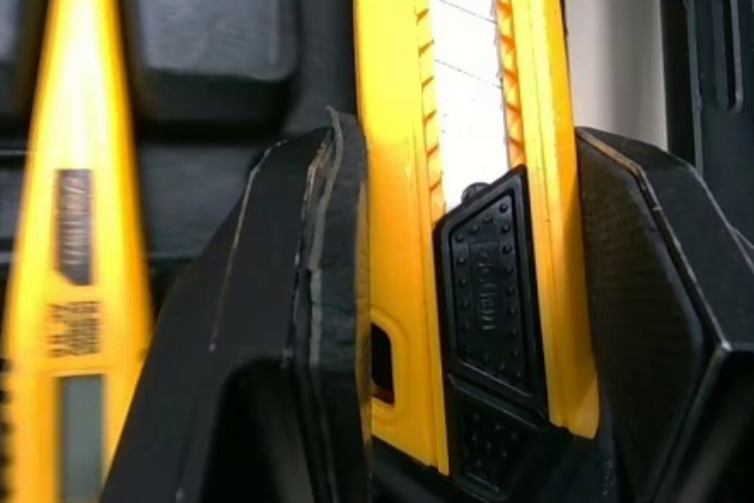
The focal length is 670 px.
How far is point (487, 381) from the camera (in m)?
0.09
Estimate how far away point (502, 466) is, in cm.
9.0
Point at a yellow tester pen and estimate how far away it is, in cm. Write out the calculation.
Pixel: (65, 297)
Opposite edges: (20, 220), (138, 234)
Span in pixels = √((138 - 20)² + (234 - 220)²) = 119 px
Real span ≈ 1.5 cm
Distance = focal length · real span / span in pixels = 670 · 1.5 / 119 = 8.4 cm
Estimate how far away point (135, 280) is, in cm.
8.5
